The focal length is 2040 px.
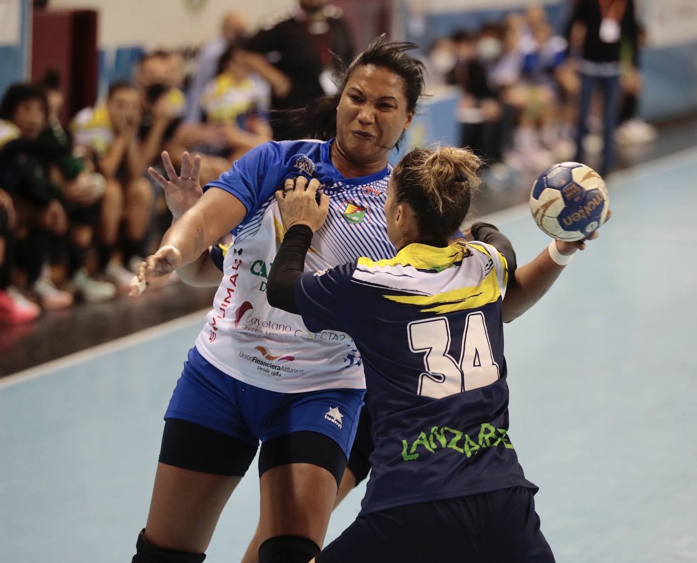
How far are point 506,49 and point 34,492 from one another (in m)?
16.6

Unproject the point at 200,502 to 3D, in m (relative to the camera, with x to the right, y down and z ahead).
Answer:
(-0.39, 0.59, 5.39)

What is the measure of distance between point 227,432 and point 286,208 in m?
0.63

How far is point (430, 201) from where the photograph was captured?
473cm

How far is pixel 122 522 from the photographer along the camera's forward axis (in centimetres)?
746

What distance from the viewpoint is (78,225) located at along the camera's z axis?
13297 mm

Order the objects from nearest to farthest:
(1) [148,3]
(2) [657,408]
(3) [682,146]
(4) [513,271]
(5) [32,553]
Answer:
(4) [513,271]
(5) [32,553]
(2) [657,408]
(1) [148,3]
(3) [682,146]

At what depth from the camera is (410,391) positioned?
4.51m

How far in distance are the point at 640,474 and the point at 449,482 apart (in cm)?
419

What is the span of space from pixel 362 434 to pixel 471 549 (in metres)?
2.42

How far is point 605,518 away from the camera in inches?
302

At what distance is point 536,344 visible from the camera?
39.2ft

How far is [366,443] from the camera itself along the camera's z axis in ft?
22.2

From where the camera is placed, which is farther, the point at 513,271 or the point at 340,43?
the point at 340,43

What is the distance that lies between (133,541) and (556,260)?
2.39m

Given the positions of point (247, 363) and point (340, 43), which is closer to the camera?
point (247, 363)

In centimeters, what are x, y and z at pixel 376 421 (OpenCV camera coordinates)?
(6, 32, 464)

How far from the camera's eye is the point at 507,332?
12.5 metres

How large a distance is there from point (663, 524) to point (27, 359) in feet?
14.6

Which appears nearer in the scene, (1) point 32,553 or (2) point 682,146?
(1) point 32,553

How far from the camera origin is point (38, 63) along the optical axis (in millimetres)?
15625

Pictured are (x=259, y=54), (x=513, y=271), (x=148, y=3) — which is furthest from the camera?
(x=148, y=3)

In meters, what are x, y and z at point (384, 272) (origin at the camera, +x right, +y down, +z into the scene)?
(0.08, -0.02, 4.62)
